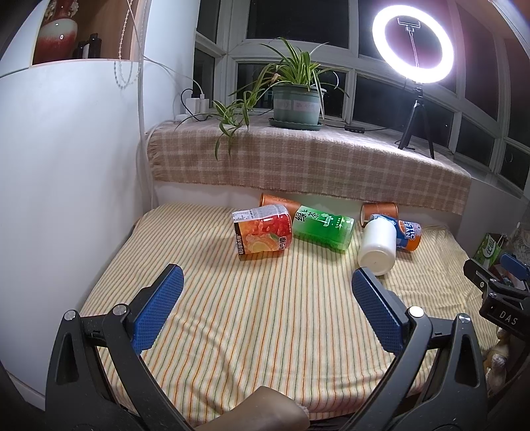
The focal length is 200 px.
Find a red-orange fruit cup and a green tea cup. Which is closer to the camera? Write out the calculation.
Red-orange fruit cup: at (263, 232), depth ≈ 33.7 cm
Green tea cup: at (323, 229), depth ≈ 37.9 cm
Compare the depths: 33.7 < 37.9
Answer: red-orange fruit cup
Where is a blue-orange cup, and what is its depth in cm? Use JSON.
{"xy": [409, 235], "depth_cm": 35.9}
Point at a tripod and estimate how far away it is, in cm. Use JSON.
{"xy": [419, 102], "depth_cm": 39.4}
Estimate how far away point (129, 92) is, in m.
0.34
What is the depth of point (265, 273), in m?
0.34
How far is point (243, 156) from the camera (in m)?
0.45
